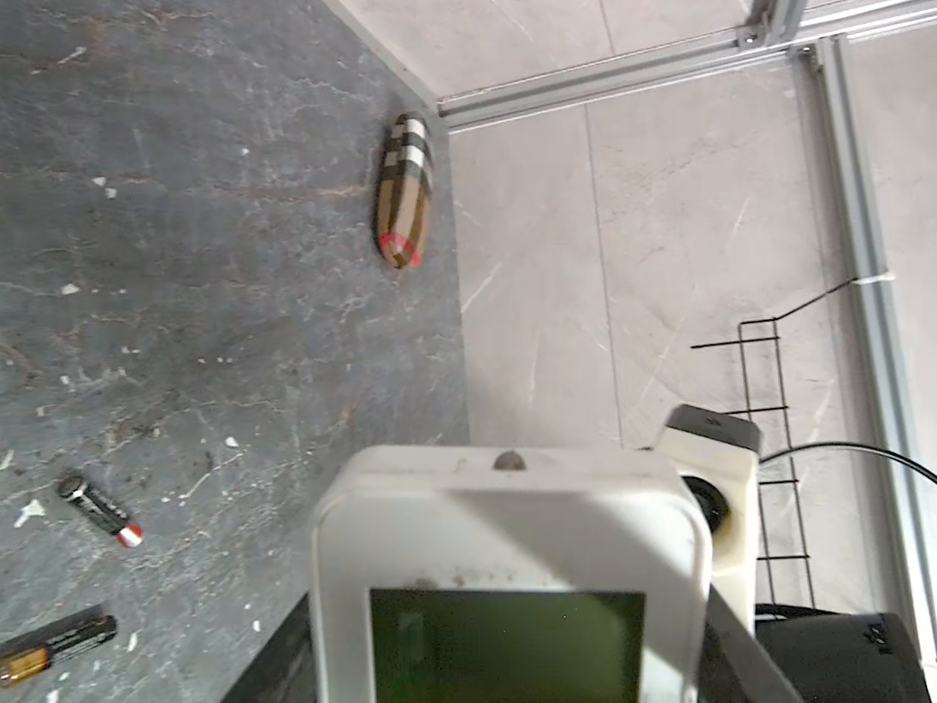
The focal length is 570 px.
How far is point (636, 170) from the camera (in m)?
0.742
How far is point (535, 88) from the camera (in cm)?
76.1
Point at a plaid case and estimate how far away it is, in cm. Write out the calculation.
Position in the image: (405, 162)
Opposite edges: (398, 267), (411, 114)
Apparent span = sqrt((411 - 398)^2 + (267 - 114)^2) = 154 px
Physical span: about 14.9 cm
Depth = focal length * physical span / apparent span = 570 * 14.9 / 154 = 55.1 cm
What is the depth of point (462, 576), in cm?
7.0
